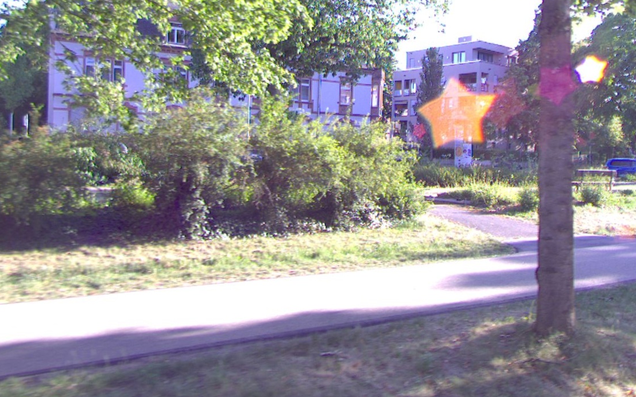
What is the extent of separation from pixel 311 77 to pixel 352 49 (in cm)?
1920

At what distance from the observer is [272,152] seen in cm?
912

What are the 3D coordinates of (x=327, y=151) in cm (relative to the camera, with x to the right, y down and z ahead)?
(15, -72, 897)

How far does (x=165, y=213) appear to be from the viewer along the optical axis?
27.4ft

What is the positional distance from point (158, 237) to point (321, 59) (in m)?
30.1

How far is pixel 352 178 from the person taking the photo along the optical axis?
32.2 ft

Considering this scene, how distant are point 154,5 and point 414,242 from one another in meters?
6.01

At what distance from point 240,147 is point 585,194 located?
975cm

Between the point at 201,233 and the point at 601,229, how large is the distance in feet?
22.5

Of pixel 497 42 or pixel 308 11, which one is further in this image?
pixel 497 42

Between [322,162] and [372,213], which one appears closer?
[322,162]

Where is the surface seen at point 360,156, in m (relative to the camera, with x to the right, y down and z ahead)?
(0.73, -0.70, 9.71)

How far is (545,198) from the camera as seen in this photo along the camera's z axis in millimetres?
4063

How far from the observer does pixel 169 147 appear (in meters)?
7.74

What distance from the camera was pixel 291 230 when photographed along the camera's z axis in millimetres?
8316

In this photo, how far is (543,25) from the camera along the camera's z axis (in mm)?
3971

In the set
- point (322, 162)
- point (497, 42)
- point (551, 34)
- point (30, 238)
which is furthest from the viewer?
point (497, 42)

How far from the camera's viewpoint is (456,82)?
7429 centimetres

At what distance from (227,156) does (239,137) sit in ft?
1.25

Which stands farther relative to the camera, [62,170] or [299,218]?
[299,218]

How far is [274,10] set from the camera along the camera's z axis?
21.2 feet

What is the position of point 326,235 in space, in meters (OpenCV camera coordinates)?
(0.13, 0.50, 8.11)

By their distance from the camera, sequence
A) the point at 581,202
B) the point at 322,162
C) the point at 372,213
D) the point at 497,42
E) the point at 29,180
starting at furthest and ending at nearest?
the point at 497,42, the point at 581,202, the point at 372,213, the point at 322,162, the point at 29,180
